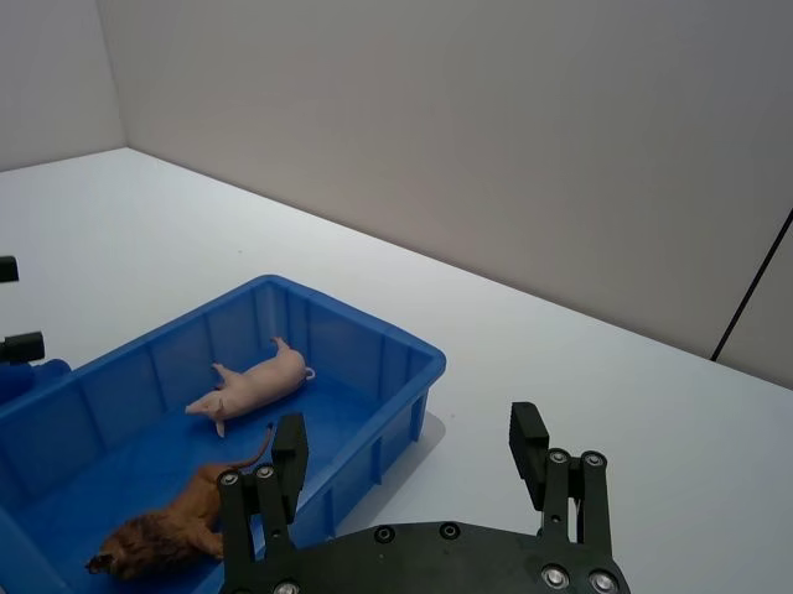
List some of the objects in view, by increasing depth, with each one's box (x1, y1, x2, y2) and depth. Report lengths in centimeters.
brown lion figurine: [85, 424, 273, 580]; 25.1 cm
blue plastic bin: [0, 276, 445, 594]; 32.6 cm
pink pig figurine: [185, 337, 316, 437]; 36.6 cm

